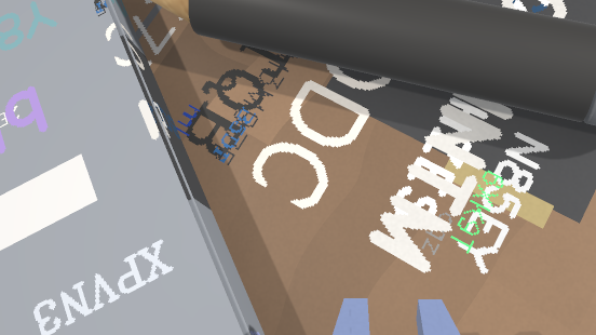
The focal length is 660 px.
Centering the tool tip on the marker calls for a sideways translation of 7 mm to the right.
Pointing the fingers straight at the spot at pixel x=165, y=184 calls for a shift of 42 mm to the left and 4 mm up.
Straight-line range from the fingertips to the spot at pixel x=567, y=120: 56 mm.
To be level with the marker, the gripper must still advance 40 mm.
Looking down the gripper's axis, the fingertips are behind the spot at pixel x=165, y=184 by 26 mm.
